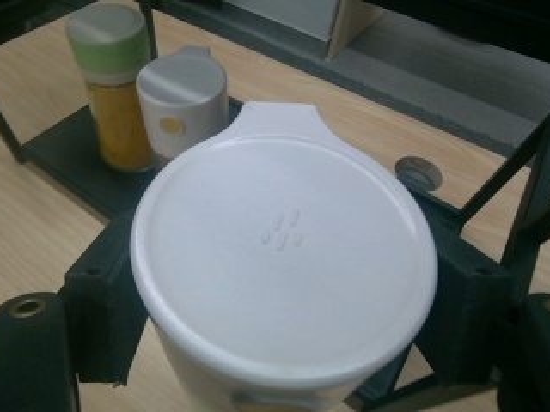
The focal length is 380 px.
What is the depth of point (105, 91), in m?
0.331
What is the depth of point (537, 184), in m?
0.203
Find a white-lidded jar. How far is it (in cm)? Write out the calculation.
Pixel: (284, 258)
Endpoints: (187, 151), (365, 378)
Size in the image = √((365 − 187)² + (378 − 151)²) = 288 px
Actual size ≈ 6.2 cm
Distance = focal length × actual size ÷ size in the image = 380 × 6.2 ÷ 288 = 8.2 cm
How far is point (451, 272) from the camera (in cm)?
7.5
